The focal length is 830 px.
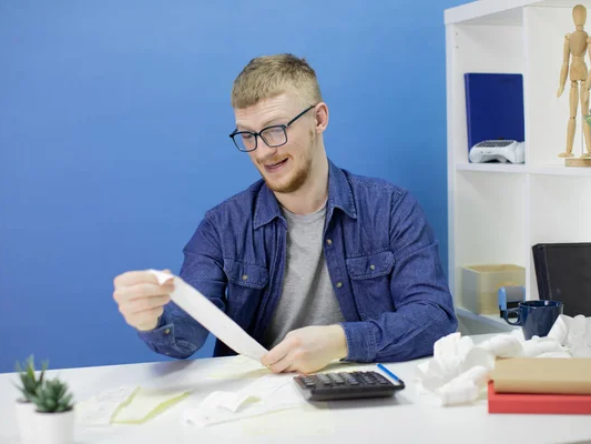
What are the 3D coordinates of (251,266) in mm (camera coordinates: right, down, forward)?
(-108, 110, 2036)

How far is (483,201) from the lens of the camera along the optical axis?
2.68 meters

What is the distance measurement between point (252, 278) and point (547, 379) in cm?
84

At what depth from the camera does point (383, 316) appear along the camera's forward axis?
5.82ft

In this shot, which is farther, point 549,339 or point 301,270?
point 301,270

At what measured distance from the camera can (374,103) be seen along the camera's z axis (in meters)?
2.71

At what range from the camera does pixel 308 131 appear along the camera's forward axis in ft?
6.74

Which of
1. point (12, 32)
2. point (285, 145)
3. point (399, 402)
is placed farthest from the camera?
point (12, 32)

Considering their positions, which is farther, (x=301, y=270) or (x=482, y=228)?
(x=482, y=228)

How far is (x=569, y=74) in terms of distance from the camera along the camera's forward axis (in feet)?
7.18

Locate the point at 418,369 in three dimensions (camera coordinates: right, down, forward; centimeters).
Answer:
(23, 27, 155)

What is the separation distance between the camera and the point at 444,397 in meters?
1.39

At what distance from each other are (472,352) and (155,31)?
148 centimetres

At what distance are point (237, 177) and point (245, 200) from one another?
0.53m

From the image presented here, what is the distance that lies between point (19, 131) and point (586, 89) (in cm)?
157

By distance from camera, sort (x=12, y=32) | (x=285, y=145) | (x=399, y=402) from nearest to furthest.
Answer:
(x=399, y=402) → (x=285, y=145) → (x=12, y=32)

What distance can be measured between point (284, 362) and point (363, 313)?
52 centimetres

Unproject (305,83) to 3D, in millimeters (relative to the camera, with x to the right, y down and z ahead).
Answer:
(25, -342, 2067)

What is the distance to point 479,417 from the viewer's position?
1.34 metres

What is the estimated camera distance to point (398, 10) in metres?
2.71

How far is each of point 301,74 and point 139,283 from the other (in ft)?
2.66

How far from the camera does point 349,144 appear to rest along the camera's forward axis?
2.71m
